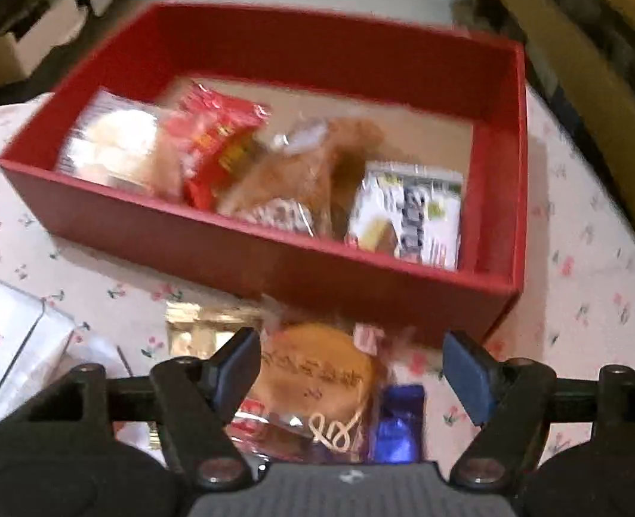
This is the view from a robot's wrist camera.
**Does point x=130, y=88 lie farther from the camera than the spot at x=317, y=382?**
Yes

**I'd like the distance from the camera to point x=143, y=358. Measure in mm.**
The distance from the camera to point x=143, y=358 is 219 millimeters.

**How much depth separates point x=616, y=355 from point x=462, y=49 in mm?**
The camera's distance to point x=462, y=49 is greater than its distance to point x=616, y=355 by 52 millimeters.

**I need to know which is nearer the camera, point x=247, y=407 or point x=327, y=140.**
Of point x=247, y=407 and point x=327, y=140, nearest the camera position is point x=247, y=407.

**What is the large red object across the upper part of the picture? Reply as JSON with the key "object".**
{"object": "open box"}

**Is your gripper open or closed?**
The gripper is open, with its two fingers apart.

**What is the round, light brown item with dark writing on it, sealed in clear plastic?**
It looks like a wrapped round baked snack, such as a cake or cookie.

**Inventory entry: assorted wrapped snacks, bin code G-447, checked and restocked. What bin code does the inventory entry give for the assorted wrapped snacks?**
Bin code G-447

